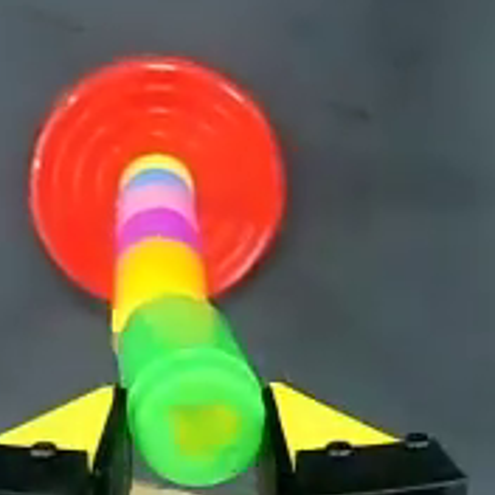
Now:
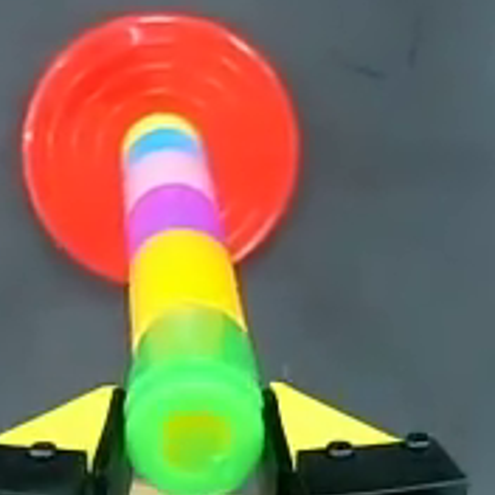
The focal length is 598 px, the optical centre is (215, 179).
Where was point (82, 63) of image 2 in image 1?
[87, 105]
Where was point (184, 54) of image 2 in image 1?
[179, 101]
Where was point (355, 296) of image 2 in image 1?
[338, 323]
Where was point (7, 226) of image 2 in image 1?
[16, 248]
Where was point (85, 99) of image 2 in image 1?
[87, 138]
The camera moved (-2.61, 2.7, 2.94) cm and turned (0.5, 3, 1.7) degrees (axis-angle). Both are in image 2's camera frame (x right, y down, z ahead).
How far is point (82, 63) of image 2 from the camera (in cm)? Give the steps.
Same point in image 1: (87, 105)
Lens distortion: small
Without the rotation = (87, 105) rotated by (-0.5, -3, -1.7) degrees = (52, 114)
Shift in y = 114 - 63 = 51 px
Pixels from centre = 114 - 179 = -65 px
Depth = (focal length × move down - pixels from centre × move ahead) / shift = (598 × 2.7 - (-65) × 2.94) / 51 = (1614.6 - (-191.1)) / 51 = 1805.7 / 51 = 35.4 cm
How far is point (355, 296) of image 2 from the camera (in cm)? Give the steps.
Same point in image 1: (338, 323)
Lens distortion: too large to triangulate
Depth by eye ≈ 41.2 cm
